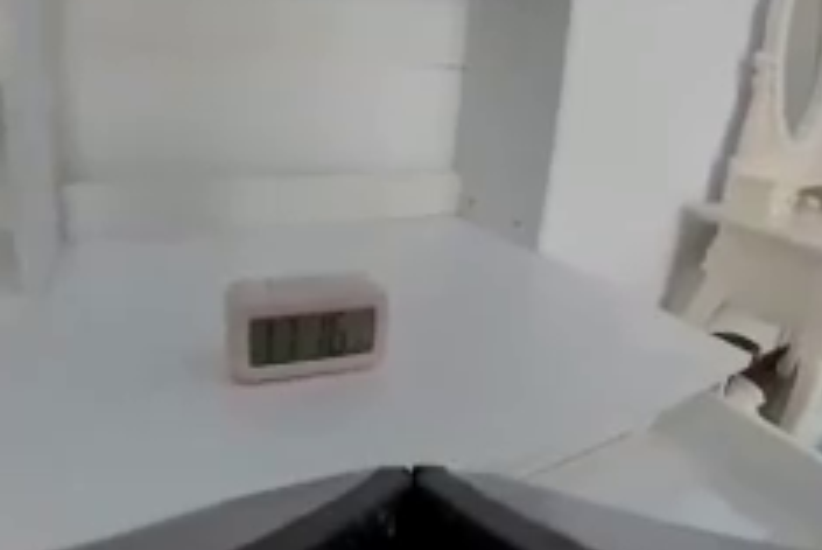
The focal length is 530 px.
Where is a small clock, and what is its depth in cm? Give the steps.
Position in the image: (285, 324)
Endpoints: (229, 332), (383, 321)
Span in pixels = sqrt((383 - 229)^2 + (332 - 321)^2) = 154 px
Physical span ≈ 12.9 cm
Distance from the camera = focal length * physical span / span in pixels = 530 * 12.9 / 154 = 44.4 cm
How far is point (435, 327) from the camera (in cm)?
56.2
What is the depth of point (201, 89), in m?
0.779
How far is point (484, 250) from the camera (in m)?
0.831
